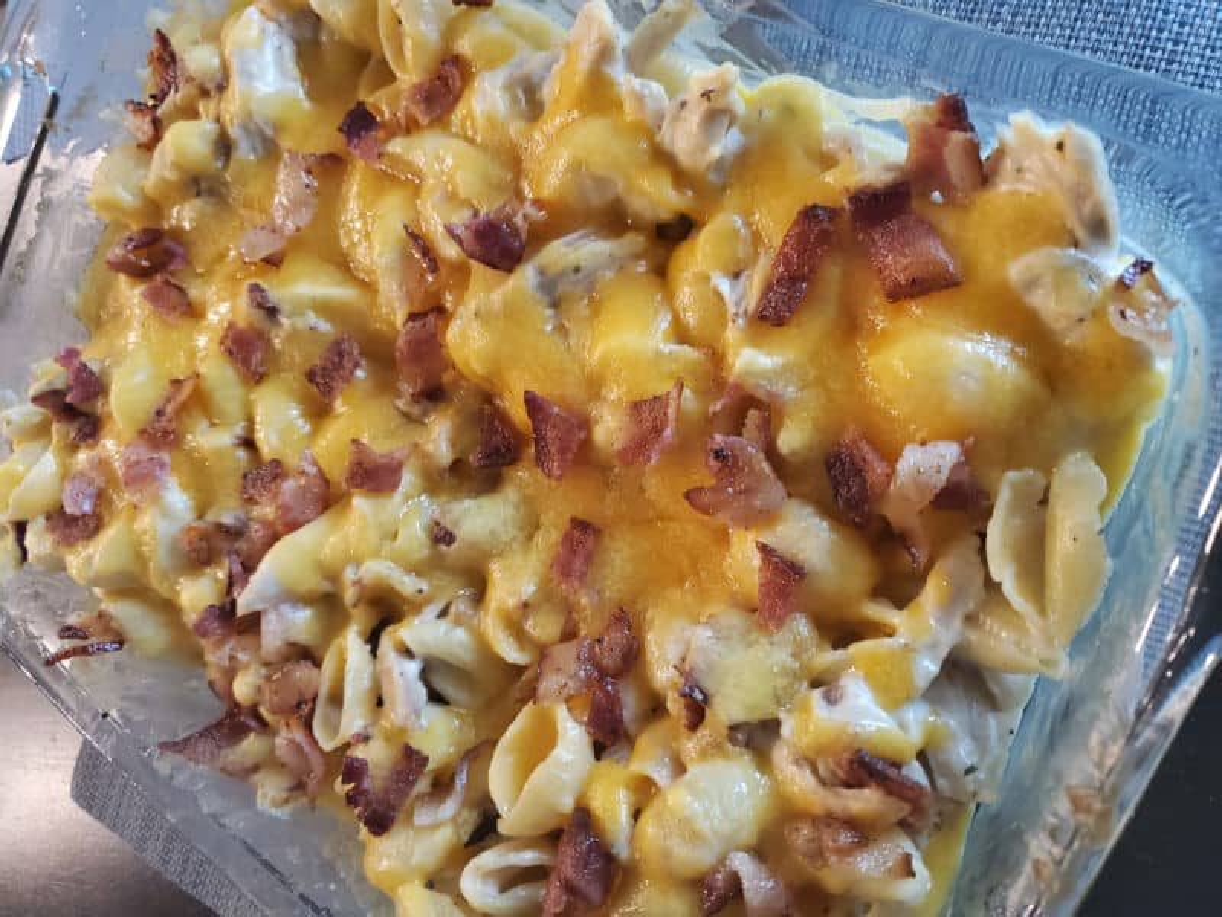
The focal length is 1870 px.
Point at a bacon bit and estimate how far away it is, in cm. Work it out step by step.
Position in the image: (796, 263)
Endpoints: (767, 323), (824, 207)
Size in pixels = √((824 - 767)² + (323 - 207)²) = 129 px
Real size ≈ 2.5 cm
Distance = focal length × real size / size in pixels = 1870 × 2.5 / 129 = 36.2 cm
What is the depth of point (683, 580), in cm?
38.9
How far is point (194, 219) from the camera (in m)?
0.460
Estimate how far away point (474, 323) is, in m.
0.397
